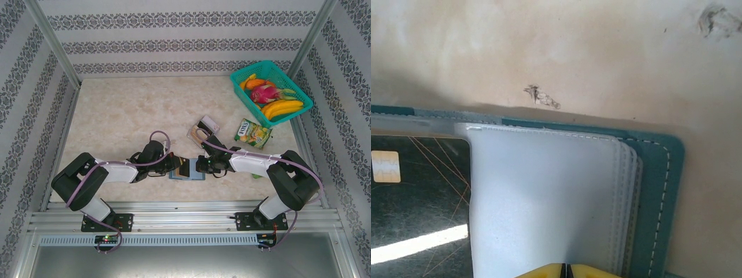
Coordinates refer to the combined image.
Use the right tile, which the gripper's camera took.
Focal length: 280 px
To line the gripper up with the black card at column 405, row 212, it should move 2.3in to the left and 0.6in up.
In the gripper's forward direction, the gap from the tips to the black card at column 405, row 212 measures 0.6in.
